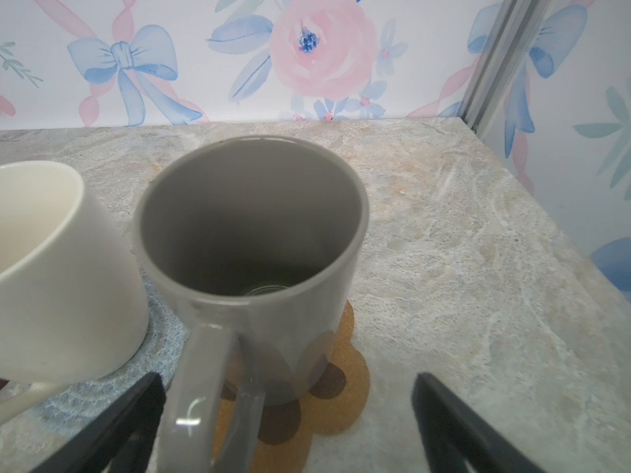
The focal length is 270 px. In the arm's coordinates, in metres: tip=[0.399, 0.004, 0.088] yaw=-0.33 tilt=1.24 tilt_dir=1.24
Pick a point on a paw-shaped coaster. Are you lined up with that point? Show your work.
Paw-shaped coaster: pixel (325, 412)
Going straight down, the gripper lands at: (287, 431)
Offset right in the image ~ 0.021 m
Offset up in the image ~ 0.008 m
Image right, in the arm's axes = (cos(yaw), sin(yaw)) = (cos(-0.33), sin(-0.33)) = (0.946, -0.324)
Image up, in the arm's axes = (-sin(yaw), cos(yaw)) = (0.324, 0.946)
Move = offset right * image right + offset up * image up = 0.021 * (0.946, -0.324) + 0.008 * (0.324, 0.946) = (0.022, 0.001) m
Goal = tip + move = (0.399, 0.004) + (0.022, 0.001) = (0.421, 0.005) m
Distance to move = sqrt(0.022**2 + 0.001**2) = 0.022 m
Lined up (within 0.02 m)? 0.022 >= 0.02, so no
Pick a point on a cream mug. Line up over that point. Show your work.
Cream mug: pixel (38, 302)
Going straight down, the gripper lands at: (287, 431)
Offset right in the image ~ -0.092 m
Offset up in the image ~ 0.025 m
Image right, in the arm's axes = (cos(yaw), sin(yaw)) = (cos(-0.33), sin(-0.33)) = (0.946, -0.324)
Image up, in the arm's axes = (-sin(yaw), cos(yaw)) = (0.324, 0.946)
Move = offset right * image right + offset up * image up = -0.092 * (0.946, -0.324) + 0.025 * (0.324, 0.946) = (-0.079, 0.053) m
Goal = tip + move = (0.399, 0.004) + (-0.079, 0.053) = (0.320, 0.057) m
Distance to move = sqrt((-0.079)**2 + 0.053**2) = 0.095 m
Already lined up (within 0.02 m)? 0.095 >= 0.02, so no
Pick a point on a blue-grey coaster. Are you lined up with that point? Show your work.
Blue-grey coaster: pixel (70, 409)
Going straight down, the gripper lands at: (287, 431)
Offset right in the image ~ -0.127 m
Offset up in the image ~ 0.013 m
Image right, in the arm's axes = (cos(yaw), sin(yaw)) = (cos(-0.33), sin(-0.33)) = (0.946, -0.324)
Image up, in the arm's axes = (-sin(yaw), cos(yaw)) = (0.324, 0.946)
Move = offset right * image right + offset up * image up = -0.127 * (0.946, -0.324) + 0.013 * (0.324, 0.946) = (-0.116, 0.053) m
Goal = tip + move = (0.399, 0.004) + (-0.116, 0.053) = (0.283, 0.057) m
Distance to move = sqrt((-0.116)**2 + 0.053**2) = 0.128 m
Lined up (within 0.02 m)? 0.128 >= 0.02, so no
